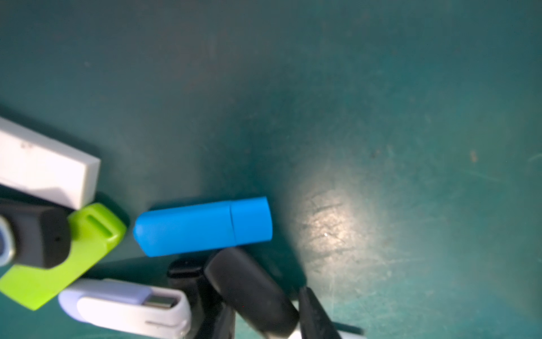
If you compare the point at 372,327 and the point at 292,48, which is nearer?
the point at 292,48

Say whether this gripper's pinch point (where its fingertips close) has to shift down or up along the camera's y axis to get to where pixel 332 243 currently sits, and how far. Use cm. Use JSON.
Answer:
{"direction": "up", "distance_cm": 2.2}

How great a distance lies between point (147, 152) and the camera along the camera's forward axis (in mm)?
69

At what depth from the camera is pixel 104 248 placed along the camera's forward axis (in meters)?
0.07

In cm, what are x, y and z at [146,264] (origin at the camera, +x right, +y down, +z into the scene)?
(-5.6, 3.8, 8.7)

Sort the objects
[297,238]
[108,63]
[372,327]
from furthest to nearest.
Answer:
1. [372,327]
2. [297,238]
3. [108,63]

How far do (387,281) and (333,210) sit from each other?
0.05 metres

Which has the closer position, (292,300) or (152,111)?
(152,111)

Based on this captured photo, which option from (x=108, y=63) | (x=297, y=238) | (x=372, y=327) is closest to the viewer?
(x=108, y=63)

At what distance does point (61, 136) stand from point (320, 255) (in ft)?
0.36

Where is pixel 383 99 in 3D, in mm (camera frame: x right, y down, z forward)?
(40, -25, 66)

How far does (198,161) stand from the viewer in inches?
2.78

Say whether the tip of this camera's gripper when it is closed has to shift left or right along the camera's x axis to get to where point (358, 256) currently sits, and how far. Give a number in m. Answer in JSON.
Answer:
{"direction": "right", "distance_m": 0.043}

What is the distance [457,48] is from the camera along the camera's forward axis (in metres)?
0.06

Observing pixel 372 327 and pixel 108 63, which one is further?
pixel 372 327

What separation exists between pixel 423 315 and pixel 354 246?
68 millimetres

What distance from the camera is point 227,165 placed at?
72mm

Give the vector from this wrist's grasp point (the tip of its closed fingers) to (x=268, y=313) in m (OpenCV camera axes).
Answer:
(0.000, 0.004, -0.016)

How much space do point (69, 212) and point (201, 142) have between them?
0.06 m

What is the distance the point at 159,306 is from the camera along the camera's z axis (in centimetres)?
8.1

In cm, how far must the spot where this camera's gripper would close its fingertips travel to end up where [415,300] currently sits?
8.1

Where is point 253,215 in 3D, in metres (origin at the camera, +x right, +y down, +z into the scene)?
(-0.006, 0.014, 0.072)

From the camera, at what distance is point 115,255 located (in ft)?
0.28

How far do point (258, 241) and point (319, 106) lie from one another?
5.3cm

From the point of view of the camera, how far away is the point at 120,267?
8.7 cm

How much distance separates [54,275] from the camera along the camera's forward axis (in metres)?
0.08

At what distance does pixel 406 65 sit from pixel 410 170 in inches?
1.43
